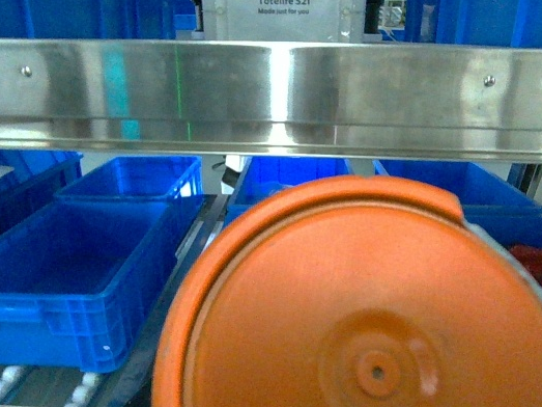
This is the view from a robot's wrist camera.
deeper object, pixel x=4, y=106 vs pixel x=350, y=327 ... pixel x=4, y=106
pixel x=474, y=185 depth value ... 1.34 m
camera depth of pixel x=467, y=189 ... 1.39 m
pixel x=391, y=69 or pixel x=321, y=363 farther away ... pixel x=391, y=69
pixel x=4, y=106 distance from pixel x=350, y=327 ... 0.40 m
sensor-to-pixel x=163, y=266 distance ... 1.00 m
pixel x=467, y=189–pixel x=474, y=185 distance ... 0.05 m
